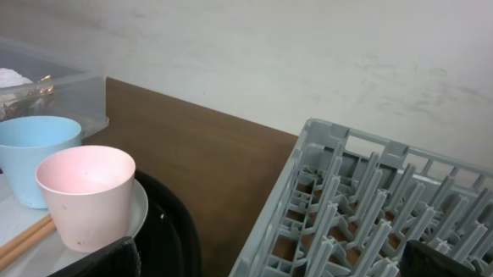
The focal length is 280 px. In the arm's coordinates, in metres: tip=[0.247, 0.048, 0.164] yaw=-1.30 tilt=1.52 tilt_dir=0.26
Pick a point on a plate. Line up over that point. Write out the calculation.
Plate: at (49, 257)
Going straight down, the gripper lands: below the picture
Gap right in the picture ≈ -0.178 m
Gap up in the picture ≈ 0.111 m
Picture right, in the arm's axes = (cos(yaw), sin(yaw)) = (cos(-1.30), sin(-1.30)) = (0.267, -0.964)
Picture up, in the arm's axes = (-sin(yaw), cos(yaw)) = (0.964, 0.267)
Move = gap right · picture right + gap up · picture up = -0.178 · (0.267, -0.964) + 0.111 · (0.964, 0.267) = (0.059, 0.201) m
Goal = tip + move = (0.247, 0.048) + (0.059, 0.201) = (0.306, 0.249) m
Distance to move = √(0.059² + 0.201²) = 0.209 m
Lined up before moving (within 0.02 m)? 0.209 ≥ 0.02, so no
